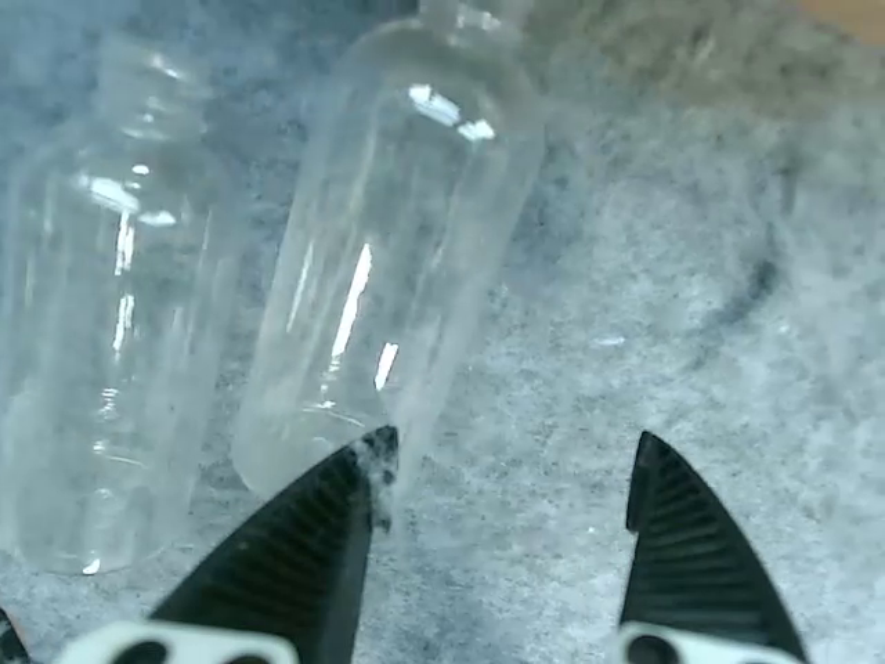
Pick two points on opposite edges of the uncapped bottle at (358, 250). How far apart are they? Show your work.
Real span ≈ 4.9 cm
Edge pixels: (286, 226), (485, 293)
Span in pixels = √((485 − 286)² + (293 − 226)²) = 210 px
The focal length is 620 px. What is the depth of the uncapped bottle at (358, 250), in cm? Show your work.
Distance from the camera = focal length × real span / span in pixels = 620 × 4.9 / 210 = 14.5 cm
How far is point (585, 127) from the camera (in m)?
0.134
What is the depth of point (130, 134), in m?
0.137
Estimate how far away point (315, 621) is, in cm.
8.2
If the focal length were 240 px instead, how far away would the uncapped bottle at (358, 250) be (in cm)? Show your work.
Distance from the camera = focal length × real span / span in pixels = 240 × 4.9 / 210 = 5.6 cm
